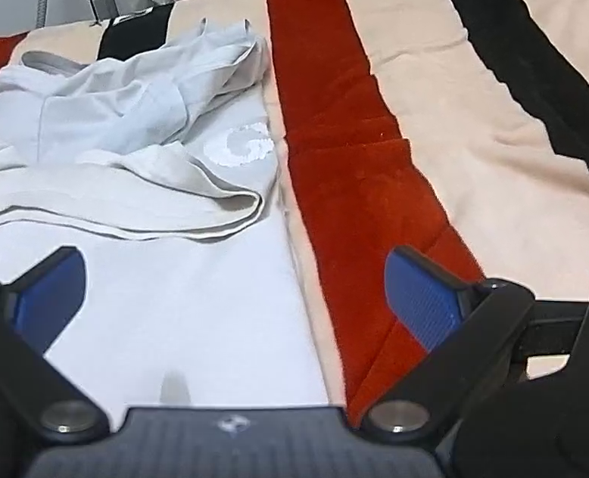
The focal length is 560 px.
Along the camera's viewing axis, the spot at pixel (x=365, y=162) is 0.378 meters out.
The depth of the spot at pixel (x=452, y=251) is 0.310 meters.
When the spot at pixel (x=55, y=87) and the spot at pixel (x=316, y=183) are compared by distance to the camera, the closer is the spot at pixel (x=316, y=183).
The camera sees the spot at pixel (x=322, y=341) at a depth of 0.272 meters.
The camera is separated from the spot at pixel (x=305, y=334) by 0.275 meters.
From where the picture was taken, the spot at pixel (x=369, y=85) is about 0.452 meters away.
